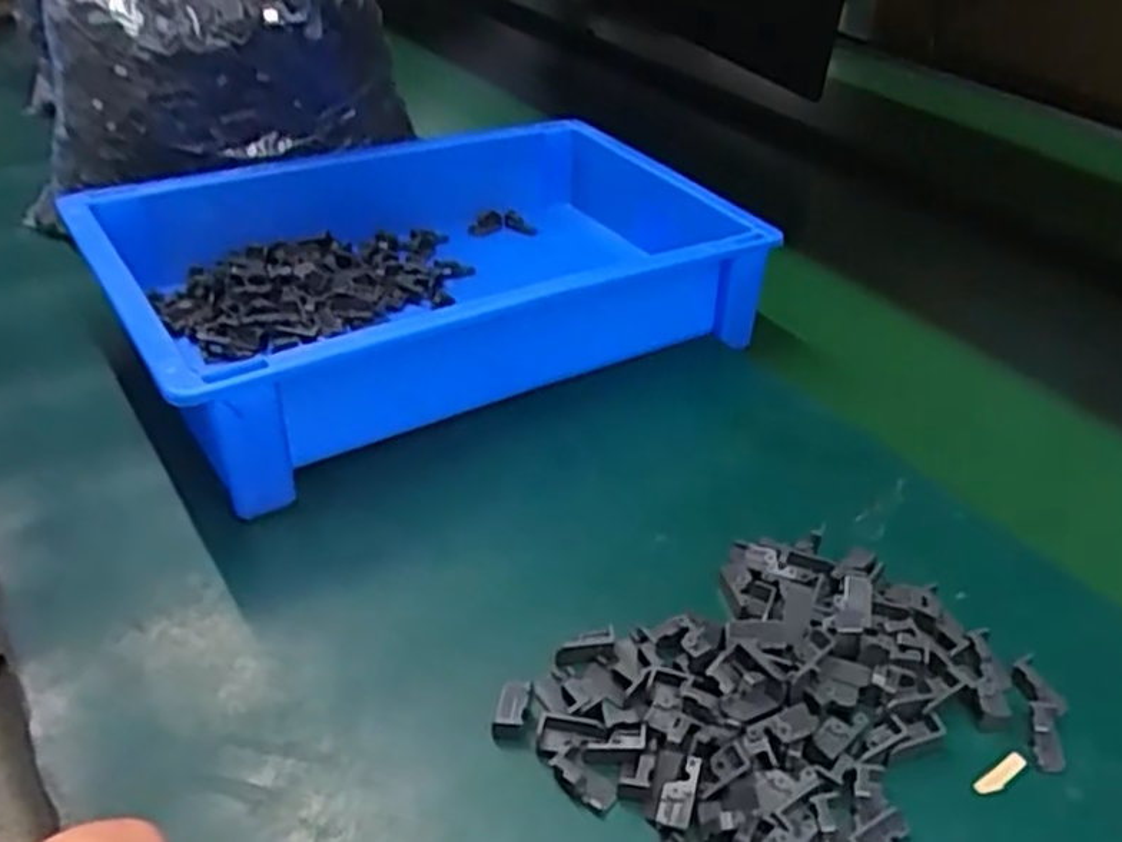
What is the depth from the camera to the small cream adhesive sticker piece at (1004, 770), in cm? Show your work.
Edge pixels: (977, 794), (1024, 756)
Actual size across the view ≈ 2.0 cm
Size in the image = √((1024 − 977)² + (794 − 756)²) = 60 px
Focal length ≈ 930 px
Depth = focal length × actual size ÷ size in the image = 930 × 2.0 ÷ 60 = 31.0 cm
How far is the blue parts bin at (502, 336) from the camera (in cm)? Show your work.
Edge pixels: (126, 337), (781, 235)
Actual size across the view ≈ 35.3 cm
Size in the image = √((781 − 126)² + (337 − 235)²) = 663 px
Depth = focal length × actual size ÷ size in the image = 930 × 35.3 ÷ 663 = 49.5 cm
